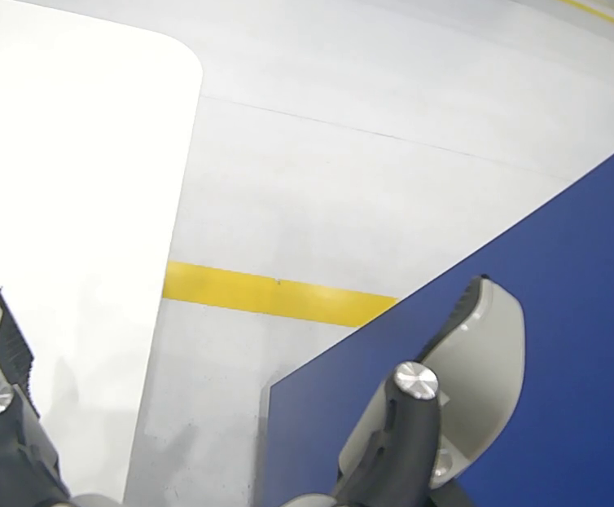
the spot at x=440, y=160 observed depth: 146 cm
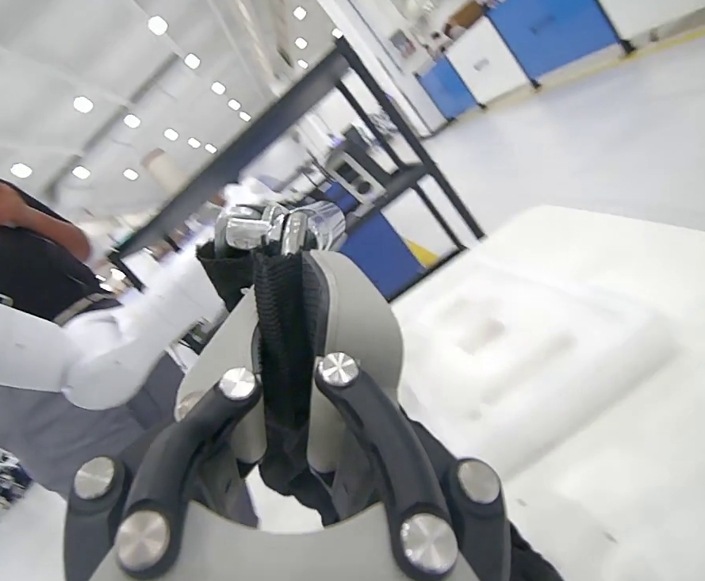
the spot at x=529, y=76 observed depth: 359 cm
